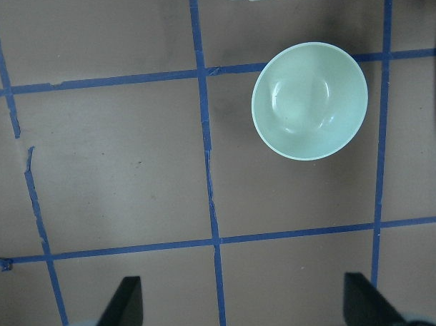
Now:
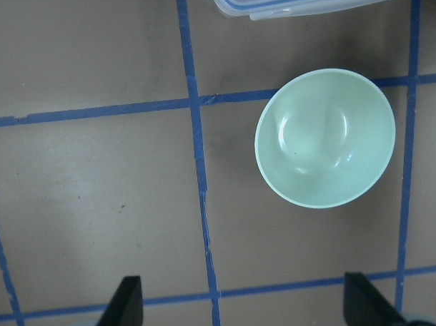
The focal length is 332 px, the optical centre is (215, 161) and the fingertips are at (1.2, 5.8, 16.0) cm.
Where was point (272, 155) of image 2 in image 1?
[266, 119]
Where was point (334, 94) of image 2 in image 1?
[317, 65]
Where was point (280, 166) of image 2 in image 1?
[273, 127]
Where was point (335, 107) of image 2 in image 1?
[319, 77]
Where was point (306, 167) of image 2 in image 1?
[295, 128]
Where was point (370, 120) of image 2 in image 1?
[348, 87]
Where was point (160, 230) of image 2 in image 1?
[171, 183]
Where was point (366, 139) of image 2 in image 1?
[344, 104]
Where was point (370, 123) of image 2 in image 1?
[348, 90]
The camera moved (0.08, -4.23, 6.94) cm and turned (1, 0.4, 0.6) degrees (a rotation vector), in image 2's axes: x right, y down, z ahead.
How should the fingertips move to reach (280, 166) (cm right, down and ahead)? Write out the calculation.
Match in image 1: (273, 127)
Lens distortion: small
Without the rotation = (273, 127) rotated by (-1, -0.4, -0.6) degrees = (270, 132)
Parallax in y = 132 - 166 = -34 px
Pixels from centre = 132 - 161 = -29 px
Depth = (focal length * move down - pixels from centre * move ahead) / parallax = (332 * (-4.23) - (-29) * 6.94) / (-34) = (-1404.36 - (-201.26)) / (-34) = -1203.1 / (-34) = 35.4 cm
Right of the camera = (x - centre x) * depth / focal length = (280 - 215) * 35.4 / 332 = 6.9 cm
Down from the camera = (y - centre y) * depth / focal length = (166 - 161) * 35.4 / 332 = 0.5 cm
From the fingertips = (right, down, depth) - fingertips = (6.9, 0.5, 35.4) - (1.2, 5.8, 16.0) = (5.7, -5.3, 19.4) cm
If I closed now, would that point be between the fingertips? no
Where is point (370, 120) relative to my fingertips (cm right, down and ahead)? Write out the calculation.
Match in image 1: (348, 87)
Lens distortion: small
Without the rotation = (348, 87) rotated by (-1, -0.4, -0.6) degrees = (344, 92)
Parallax in y = 92 - 120 = -28 px
Pixels from centre = 92 - 161 = -69 px
Depth = (focal length * move down - pixels from centre * move ahead) / parallax = (332 * (-4.23) - (-69) * 6.94) / (-28) = (-1404.36 - (-478.86)) / (-28) = -925.5 / (-28) = 33.1 cm
Right of the camera = (x - centre x) * depth / focal length = (370 - 215) * 33.1 / 332 = 15.5 cm
Down from the camera = (y - centre y) * depth / focal length = (120 - 161) * 33.1 / 332 = -4.1 cm
From the fingertips = (right, down, depth) - fingertips = (15.5, -4.1, 33.1) - (1.2, 5.8, 16.0) = (14.3, -9.9, 17.1) cm
If I closed now, would that point be between the fingertips? no
